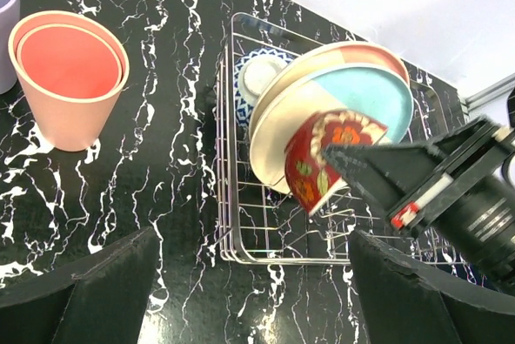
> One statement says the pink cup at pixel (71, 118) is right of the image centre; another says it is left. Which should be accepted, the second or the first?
the second
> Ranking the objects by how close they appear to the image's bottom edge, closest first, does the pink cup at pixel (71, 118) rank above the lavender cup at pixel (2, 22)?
yes
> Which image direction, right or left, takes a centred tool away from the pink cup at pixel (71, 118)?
right
